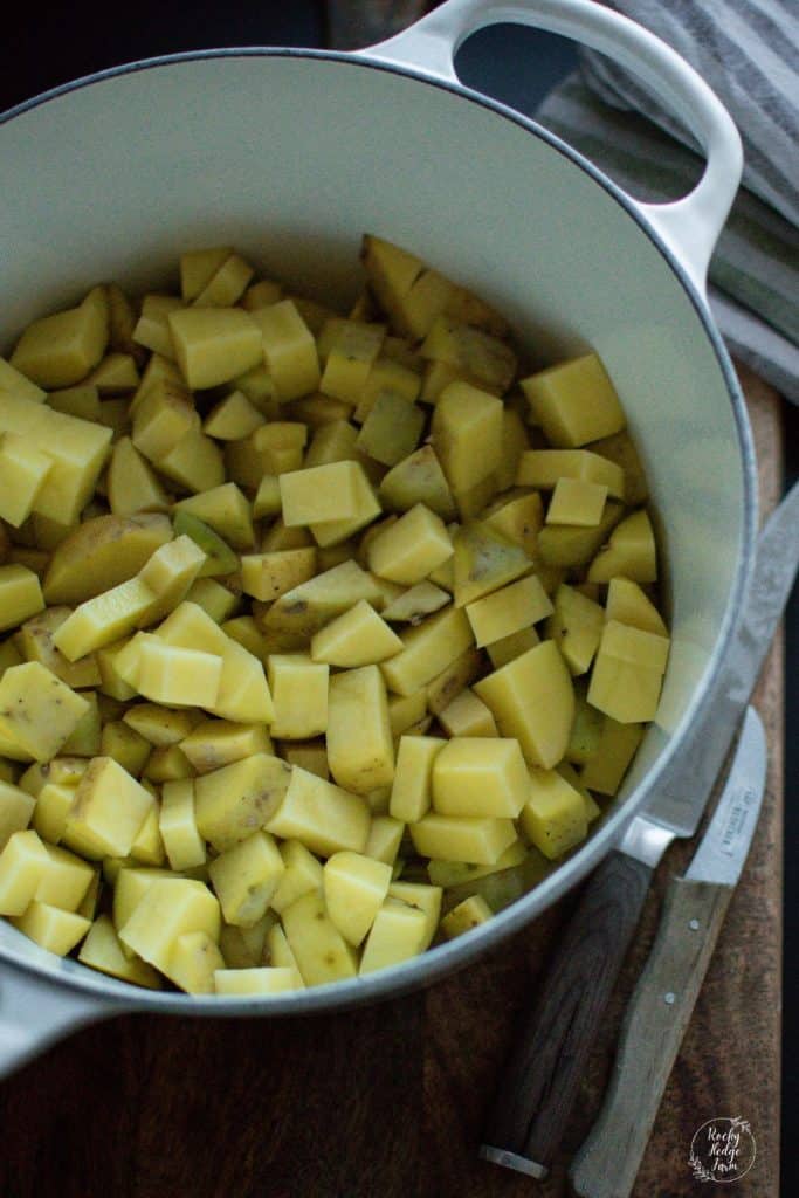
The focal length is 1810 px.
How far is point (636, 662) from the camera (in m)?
0.53
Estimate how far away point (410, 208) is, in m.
0.56
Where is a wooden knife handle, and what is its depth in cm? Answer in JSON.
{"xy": [564, 1020], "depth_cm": 54.1}
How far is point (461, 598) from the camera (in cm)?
54.0
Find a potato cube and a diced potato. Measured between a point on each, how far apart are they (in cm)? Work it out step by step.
Potato cube: pixel (359, 731), depth: about 52.4 cm
Diced potato: pixel (103, 555), depth: about 54.1 cm
Gap across the image: about 9.2 cm
Depth gap = 54.1 - 52.4 = 1.7 cm
Total distance = sqrt(gap across the image^2 + depth gap^2) = sqrt(9.2^2 + 1.7^2) = 9.4 cm
